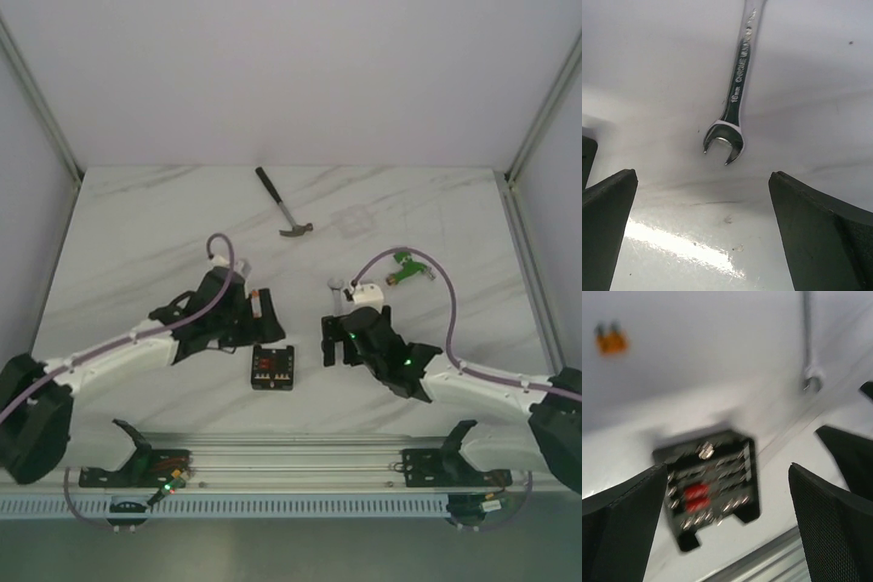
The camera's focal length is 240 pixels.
(1) The gripper needs to line up with the wrench located at <736, 78>; what side-to-side move does that take, in cm? Round it. Spell it out.
Solution: right by three centimetres
(2) find the forward offset of the wrench located at <736, 78> from the fingertips along the tool axis
Answer in cm. Round it. Spell it out.
Solution: eight centimetres
